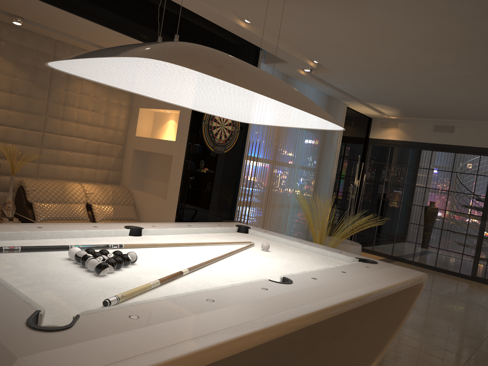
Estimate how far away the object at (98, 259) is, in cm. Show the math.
Edge pixels: (68, 255), (136, 261)
Real size ≈ 29.9 cm
Size in the image = √((136 − 68)² + (261 − 255)²) = 68 px
Focal length ≈ 420 px
Depth = focal length × real size / size in the image = 420 × 29.9 / 68 = 184.7 cm
